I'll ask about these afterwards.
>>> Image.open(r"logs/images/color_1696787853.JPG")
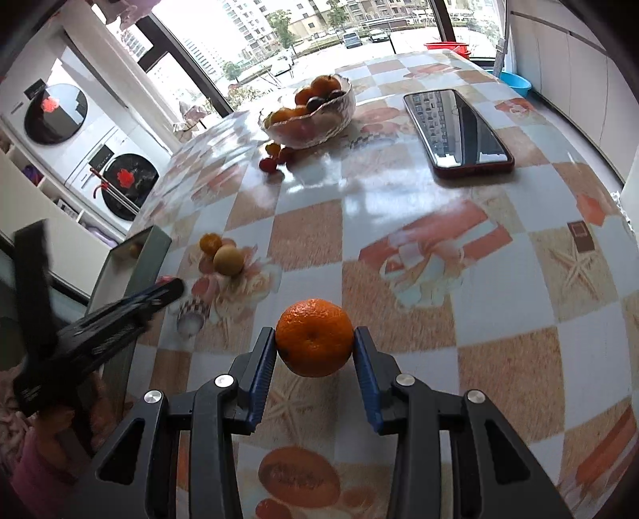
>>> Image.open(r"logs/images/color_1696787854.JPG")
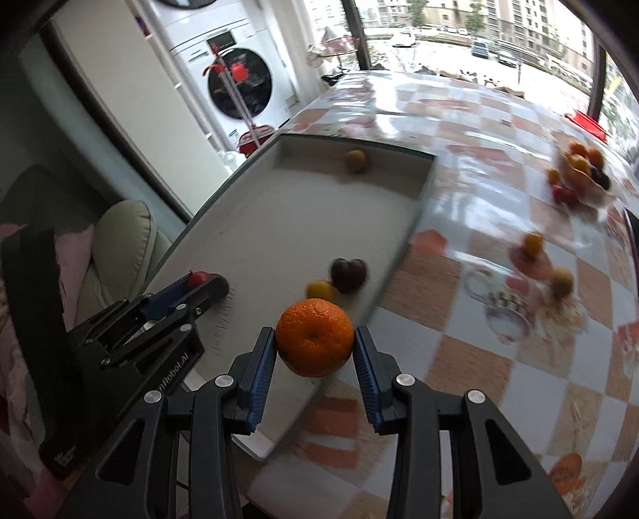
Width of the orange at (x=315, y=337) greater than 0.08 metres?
No
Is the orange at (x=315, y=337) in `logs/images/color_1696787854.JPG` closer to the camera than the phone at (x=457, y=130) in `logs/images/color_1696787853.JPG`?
Yes
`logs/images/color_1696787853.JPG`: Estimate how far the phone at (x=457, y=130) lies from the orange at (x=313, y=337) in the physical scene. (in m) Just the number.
0.215
